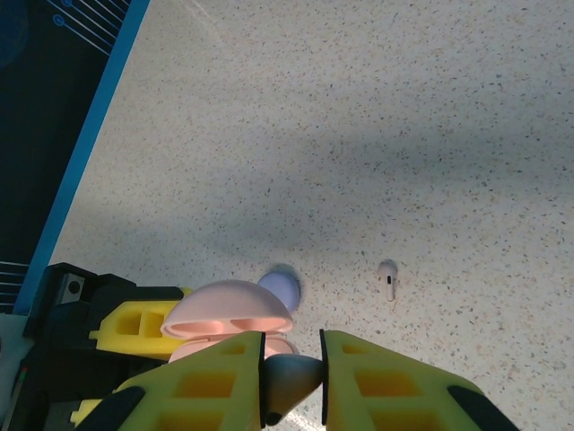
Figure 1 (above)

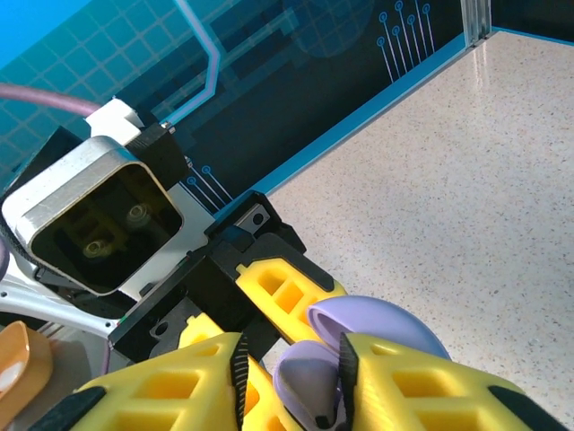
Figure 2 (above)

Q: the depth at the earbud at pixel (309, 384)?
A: roughly 9.6 centimetres
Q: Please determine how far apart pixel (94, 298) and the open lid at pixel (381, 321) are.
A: roughly 23.4 centimetres
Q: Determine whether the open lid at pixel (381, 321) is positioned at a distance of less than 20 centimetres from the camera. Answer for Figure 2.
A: yes
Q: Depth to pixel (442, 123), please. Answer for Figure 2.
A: roughly 61.1 centimetres
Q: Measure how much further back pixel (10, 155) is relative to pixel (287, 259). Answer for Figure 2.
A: roughly 41.5 centimetres
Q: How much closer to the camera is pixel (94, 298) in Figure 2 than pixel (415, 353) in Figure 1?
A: 4.6 centimetres
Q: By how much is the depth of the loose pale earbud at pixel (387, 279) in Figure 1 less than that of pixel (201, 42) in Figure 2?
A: 25.3 centimetres
